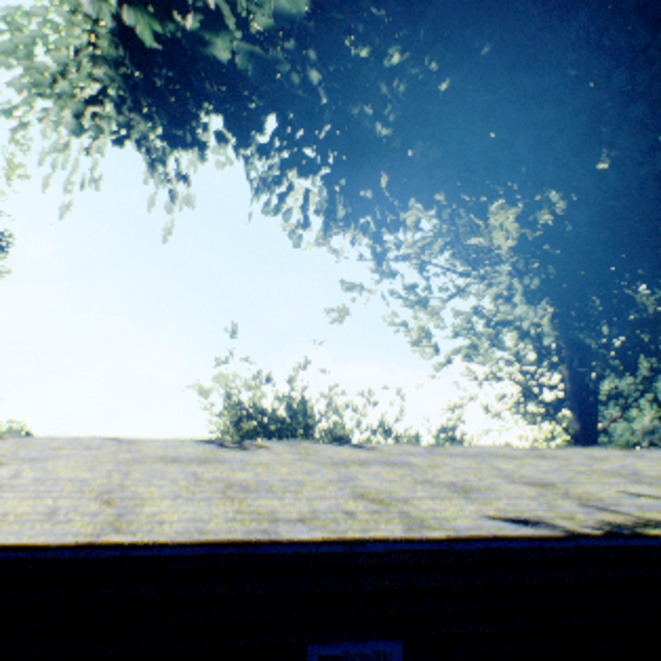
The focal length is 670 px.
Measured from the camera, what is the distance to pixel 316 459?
11275mm

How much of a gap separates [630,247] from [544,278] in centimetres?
163

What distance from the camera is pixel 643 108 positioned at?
731cm

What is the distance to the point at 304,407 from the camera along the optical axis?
47.3 metres

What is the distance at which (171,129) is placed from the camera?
10.2m

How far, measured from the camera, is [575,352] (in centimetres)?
2462

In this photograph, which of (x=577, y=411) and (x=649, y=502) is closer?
(x=649, y=502)

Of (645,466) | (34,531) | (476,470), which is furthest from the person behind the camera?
(645,466)

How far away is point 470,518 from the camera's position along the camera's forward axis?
763 centimetres

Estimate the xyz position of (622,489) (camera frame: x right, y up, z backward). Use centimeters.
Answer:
(423, -225, -1005)

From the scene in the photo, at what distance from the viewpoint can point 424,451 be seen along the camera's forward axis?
13.1 metres

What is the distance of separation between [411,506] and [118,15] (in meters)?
7.45

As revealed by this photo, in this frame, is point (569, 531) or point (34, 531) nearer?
point (34, 531)

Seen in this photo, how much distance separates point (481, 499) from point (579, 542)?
61.5 inches

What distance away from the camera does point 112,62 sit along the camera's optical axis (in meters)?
8.59

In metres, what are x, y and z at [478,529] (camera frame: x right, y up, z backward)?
(1.53, -2.00, -7.17)

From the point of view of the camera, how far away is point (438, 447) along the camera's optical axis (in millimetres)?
13823

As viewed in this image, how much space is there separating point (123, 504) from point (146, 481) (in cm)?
133

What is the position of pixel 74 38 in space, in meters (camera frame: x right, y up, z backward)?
(-3.39, 3.89, -8.60)

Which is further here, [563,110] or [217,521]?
[563,110]

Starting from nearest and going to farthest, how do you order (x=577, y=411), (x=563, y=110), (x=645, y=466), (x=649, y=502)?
(x=563, y=110) → (x=649, y=502) → (x=645, y=466) → (x=577, y=411)

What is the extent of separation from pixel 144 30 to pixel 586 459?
35.5 ft

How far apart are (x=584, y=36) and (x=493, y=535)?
6.12 meters
